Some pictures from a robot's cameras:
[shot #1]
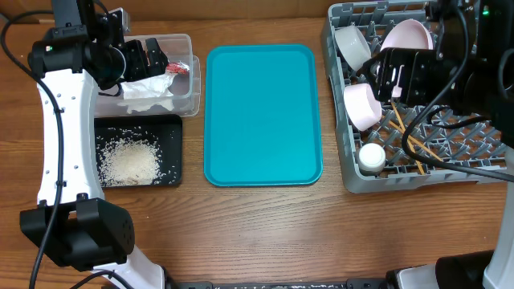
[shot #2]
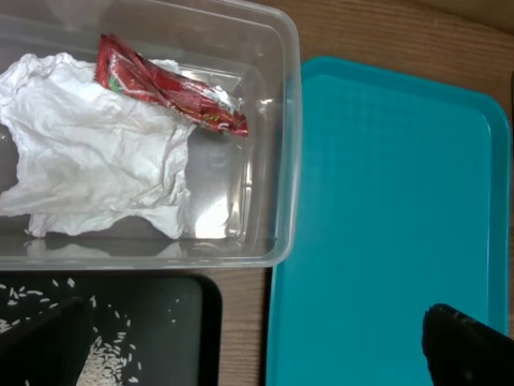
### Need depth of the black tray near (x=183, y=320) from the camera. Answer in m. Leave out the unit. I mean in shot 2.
0.314

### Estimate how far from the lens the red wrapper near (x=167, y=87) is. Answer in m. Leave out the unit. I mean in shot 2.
0.294

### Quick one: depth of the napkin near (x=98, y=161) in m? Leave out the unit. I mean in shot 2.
0.276

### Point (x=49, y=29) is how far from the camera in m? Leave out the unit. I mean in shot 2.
0.289

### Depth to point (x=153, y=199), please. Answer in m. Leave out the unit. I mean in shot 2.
0.287

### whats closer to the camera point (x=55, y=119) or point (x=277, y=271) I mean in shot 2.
point (x=55, y=119)

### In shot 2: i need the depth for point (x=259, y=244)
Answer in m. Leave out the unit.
0.338

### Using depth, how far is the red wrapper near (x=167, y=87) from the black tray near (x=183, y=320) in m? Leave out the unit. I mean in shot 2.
0.206

